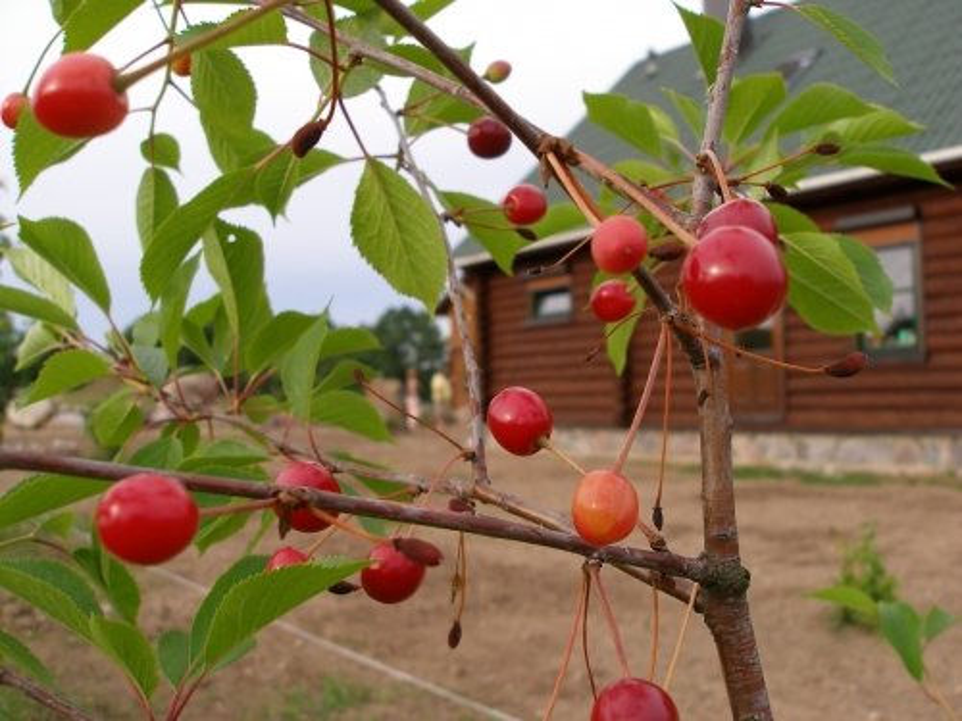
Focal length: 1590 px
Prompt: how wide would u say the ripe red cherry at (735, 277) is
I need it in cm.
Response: 1.9 cm, roughly.

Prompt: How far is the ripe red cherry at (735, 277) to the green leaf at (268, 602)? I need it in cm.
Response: About 14.0 cm.

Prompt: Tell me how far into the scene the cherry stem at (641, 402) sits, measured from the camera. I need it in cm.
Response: Roughly 36.3 cm from the viewpoint.

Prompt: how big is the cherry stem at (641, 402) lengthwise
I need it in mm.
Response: Roughly 33 mm.

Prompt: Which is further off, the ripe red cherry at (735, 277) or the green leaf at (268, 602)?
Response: The green leaf is further.

